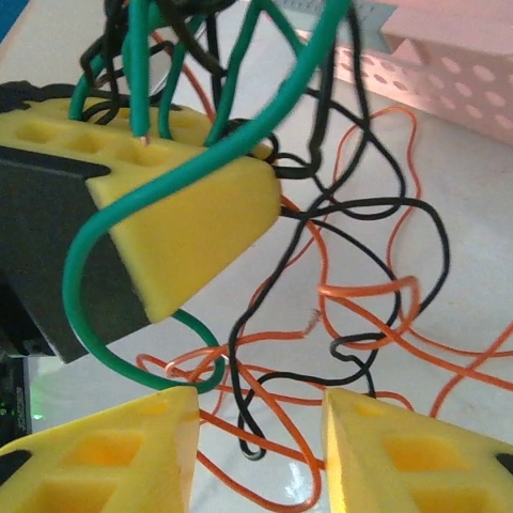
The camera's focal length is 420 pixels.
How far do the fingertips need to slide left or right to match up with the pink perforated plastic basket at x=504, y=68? 7.9 cm to the right
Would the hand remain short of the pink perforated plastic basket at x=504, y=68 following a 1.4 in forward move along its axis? Yes
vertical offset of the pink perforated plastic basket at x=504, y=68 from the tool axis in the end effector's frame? 6.6 cm up
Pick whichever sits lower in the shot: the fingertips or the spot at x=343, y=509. The spot at x=343, y=509
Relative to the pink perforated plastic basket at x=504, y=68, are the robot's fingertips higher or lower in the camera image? Lower
